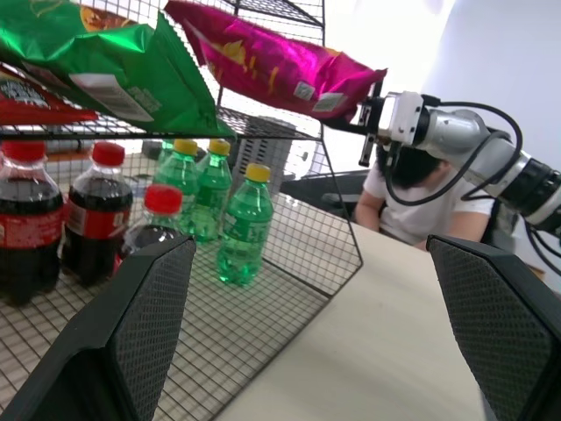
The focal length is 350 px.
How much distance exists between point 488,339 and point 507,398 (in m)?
0.011

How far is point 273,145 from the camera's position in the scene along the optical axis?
642 millimetres

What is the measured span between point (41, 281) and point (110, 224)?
77mm

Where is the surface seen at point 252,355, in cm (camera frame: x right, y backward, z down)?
(-2.8, -34.4, 14.5)

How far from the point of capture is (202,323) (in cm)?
36.7

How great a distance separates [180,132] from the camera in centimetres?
21.6

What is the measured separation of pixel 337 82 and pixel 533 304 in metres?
0.277

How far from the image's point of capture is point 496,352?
0.232 feet

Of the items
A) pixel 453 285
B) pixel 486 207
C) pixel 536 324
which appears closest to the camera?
pixel 536 324

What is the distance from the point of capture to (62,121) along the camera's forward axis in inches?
5.92

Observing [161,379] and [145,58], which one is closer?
[161,379]

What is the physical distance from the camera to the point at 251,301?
426mm

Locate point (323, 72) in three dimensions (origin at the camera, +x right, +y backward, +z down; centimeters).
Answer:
(3.8, -30.1, -12.2)

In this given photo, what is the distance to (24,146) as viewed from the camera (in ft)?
0.875

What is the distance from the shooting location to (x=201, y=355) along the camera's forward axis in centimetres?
32.7

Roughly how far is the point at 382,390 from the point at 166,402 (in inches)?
8.33

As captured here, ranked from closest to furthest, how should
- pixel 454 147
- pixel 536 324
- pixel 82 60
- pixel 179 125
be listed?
pixel 536 324
pixel 82 60
pixel 179 125
pixel 454 147

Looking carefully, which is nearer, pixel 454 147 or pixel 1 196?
pixel 1 196

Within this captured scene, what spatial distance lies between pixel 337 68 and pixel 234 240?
223 mm

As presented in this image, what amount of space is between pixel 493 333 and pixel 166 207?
251 millimetres

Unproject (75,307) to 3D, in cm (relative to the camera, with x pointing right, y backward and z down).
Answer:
(-20.1, -33.6, 9.5)

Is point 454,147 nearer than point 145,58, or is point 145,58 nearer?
point 145,58

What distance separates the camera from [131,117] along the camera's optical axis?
0.594ft
